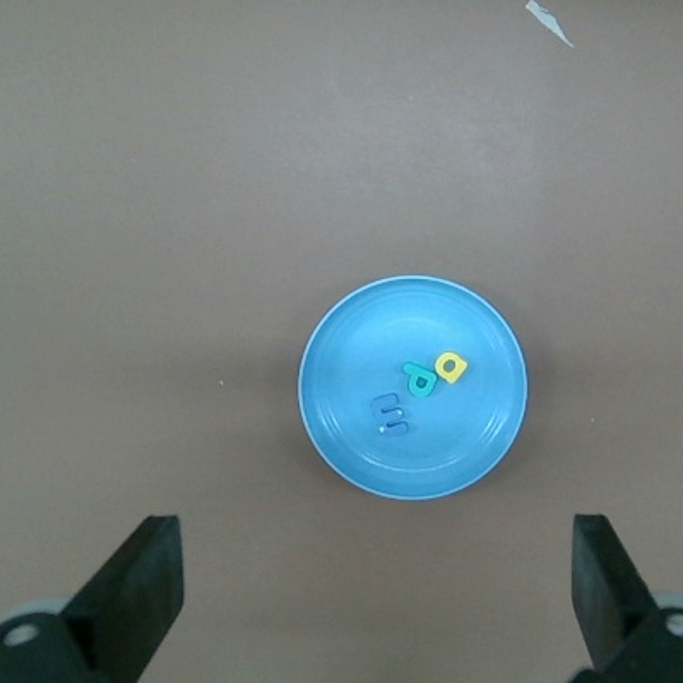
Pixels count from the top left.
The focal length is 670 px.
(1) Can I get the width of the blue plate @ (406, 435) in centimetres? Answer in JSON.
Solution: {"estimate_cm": 19.5}
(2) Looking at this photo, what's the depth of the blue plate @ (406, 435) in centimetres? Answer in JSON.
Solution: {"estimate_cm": 59.0}
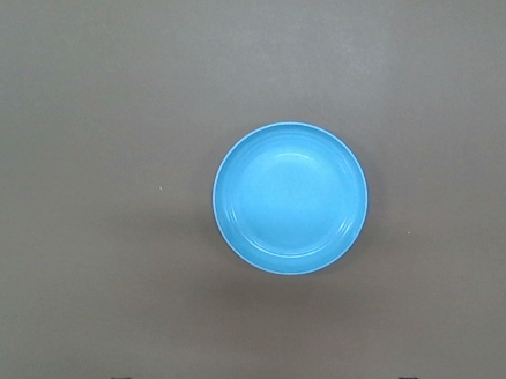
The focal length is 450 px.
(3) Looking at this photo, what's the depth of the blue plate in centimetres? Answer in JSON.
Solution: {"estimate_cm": 58.4}
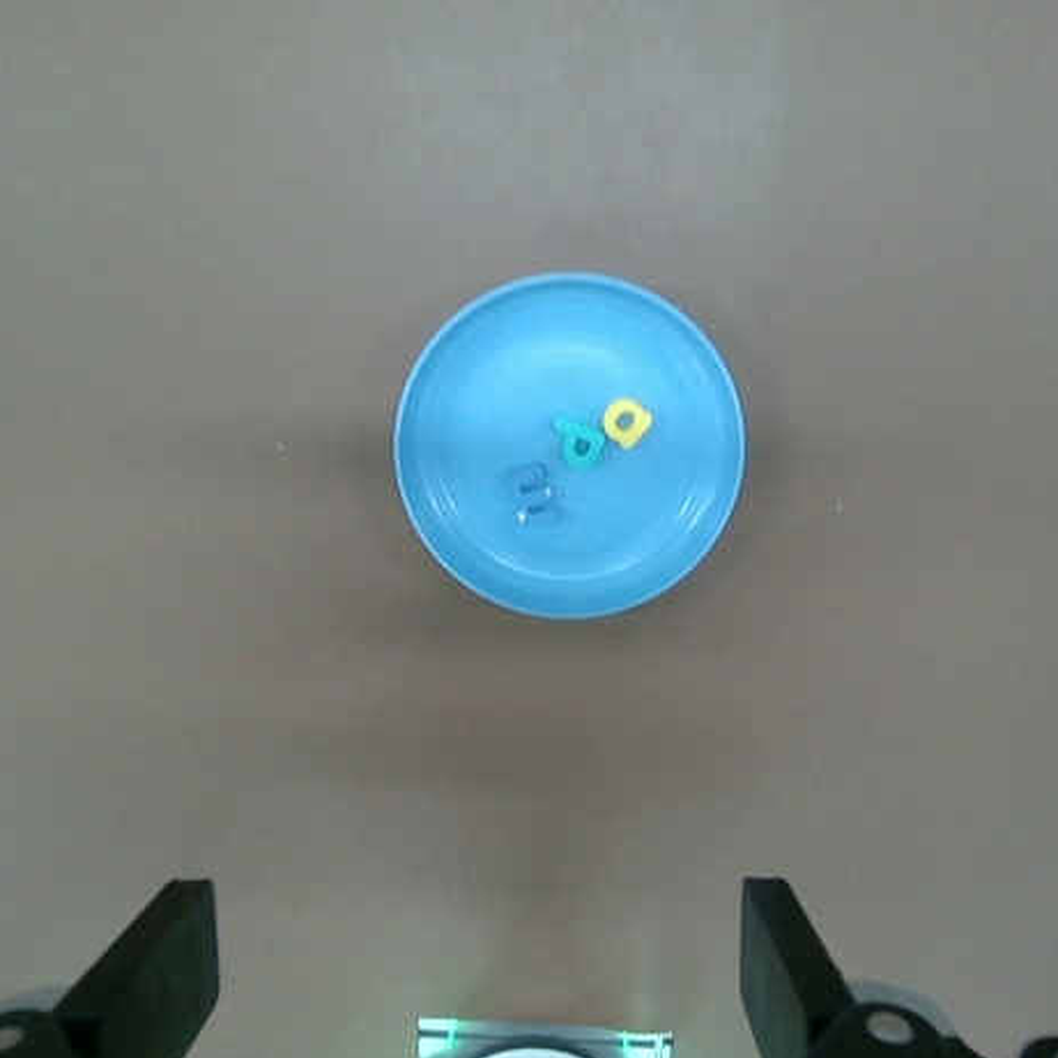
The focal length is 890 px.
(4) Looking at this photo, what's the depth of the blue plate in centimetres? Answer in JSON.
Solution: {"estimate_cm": 51.0}
